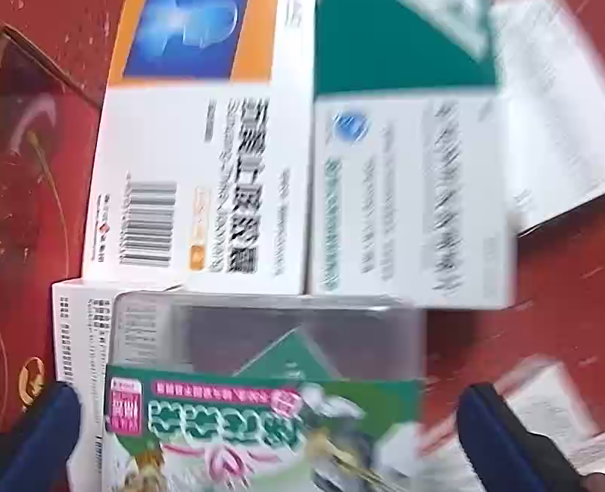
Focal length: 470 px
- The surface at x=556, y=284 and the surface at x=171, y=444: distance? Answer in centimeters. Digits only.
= 15.1
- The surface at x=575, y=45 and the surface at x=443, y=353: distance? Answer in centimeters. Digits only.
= 13.9
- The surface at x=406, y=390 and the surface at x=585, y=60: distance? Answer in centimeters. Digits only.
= 16.2
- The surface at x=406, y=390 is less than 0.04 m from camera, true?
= no
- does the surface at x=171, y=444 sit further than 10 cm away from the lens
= no
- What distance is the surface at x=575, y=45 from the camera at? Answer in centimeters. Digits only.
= 15.8
